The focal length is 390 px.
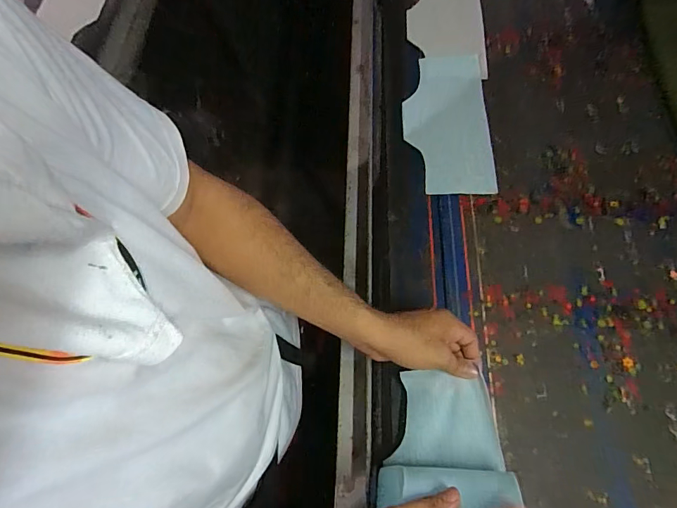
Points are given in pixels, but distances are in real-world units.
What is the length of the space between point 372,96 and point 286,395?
49.3 centimetres

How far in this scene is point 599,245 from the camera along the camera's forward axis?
1.769ft

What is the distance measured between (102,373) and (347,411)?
1.051 feet

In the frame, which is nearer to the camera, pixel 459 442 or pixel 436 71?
pixel 459 442

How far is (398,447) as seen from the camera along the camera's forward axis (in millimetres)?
439

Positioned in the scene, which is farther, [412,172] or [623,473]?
[412,172]

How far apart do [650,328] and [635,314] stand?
0.074ft

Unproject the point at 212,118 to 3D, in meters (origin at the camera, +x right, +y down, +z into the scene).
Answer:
(-0.438, -0.470, 1.363)

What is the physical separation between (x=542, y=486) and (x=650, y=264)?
32.7 centimetres

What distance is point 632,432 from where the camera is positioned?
452mm

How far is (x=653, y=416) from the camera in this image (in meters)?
0.458

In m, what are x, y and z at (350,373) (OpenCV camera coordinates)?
(0.015, 0.151, 0.498)

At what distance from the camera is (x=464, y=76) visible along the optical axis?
66.6 centimetres

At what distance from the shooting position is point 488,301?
0.517 metres

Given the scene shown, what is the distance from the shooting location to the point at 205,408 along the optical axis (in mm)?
316

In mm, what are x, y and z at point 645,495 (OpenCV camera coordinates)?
(333, 262, 426)

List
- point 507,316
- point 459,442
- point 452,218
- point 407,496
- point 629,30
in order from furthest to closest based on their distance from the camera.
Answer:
point 629,30 → point 452,218 → point 507,316 → point 459,442 → point 407,496

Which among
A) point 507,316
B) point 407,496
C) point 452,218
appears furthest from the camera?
point 452,218

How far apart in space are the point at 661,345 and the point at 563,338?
0.391ft

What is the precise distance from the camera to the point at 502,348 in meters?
0.492

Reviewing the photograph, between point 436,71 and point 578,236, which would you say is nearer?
point 578,236

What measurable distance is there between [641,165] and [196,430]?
67.7cm

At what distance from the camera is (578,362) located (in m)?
0.483
